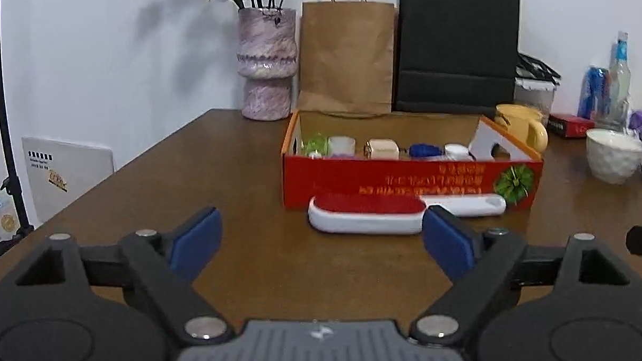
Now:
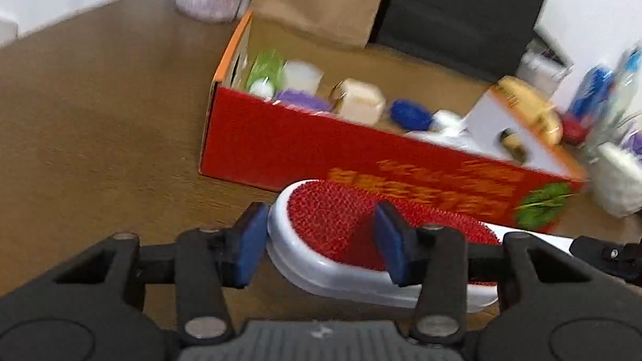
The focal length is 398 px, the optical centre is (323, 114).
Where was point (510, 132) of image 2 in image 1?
[498, 144]
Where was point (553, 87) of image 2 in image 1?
[550, 100]
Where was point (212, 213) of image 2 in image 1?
[294, 225]
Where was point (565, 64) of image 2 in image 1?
[552, 79]
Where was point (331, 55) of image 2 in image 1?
[360, 125]
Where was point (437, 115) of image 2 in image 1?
[445, 148]
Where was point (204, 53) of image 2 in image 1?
[272, 144]
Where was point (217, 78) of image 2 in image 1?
[283, 151]
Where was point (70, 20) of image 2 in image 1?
[170, 139]
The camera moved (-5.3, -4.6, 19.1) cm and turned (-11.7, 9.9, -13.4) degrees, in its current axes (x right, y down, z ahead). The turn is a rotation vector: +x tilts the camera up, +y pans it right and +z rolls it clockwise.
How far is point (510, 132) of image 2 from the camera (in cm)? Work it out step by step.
In image 1: (498, 144)
Lens distortion: too large to triangulate
Depth: about 43.4 cm
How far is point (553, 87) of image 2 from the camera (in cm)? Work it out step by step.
In image 1: (550, 100)
Lens distortion: too large to triangulate
Depth: about 64.9 cm
